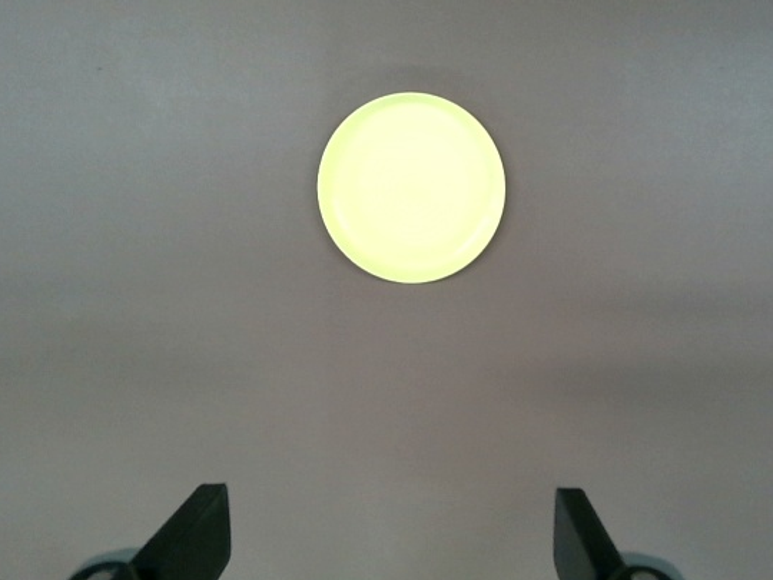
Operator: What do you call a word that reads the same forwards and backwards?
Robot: A palindrome
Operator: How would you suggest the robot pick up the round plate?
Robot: Grip it by the rim
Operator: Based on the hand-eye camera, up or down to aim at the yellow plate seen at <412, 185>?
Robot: It's up.
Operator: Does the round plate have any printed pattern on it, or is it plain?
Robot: It looks plain, with no printed pattern.
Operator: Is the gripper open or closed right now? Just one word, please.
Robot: Open
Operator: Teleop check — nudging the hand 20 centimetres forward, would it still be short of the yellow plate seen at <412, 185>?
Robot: Yes
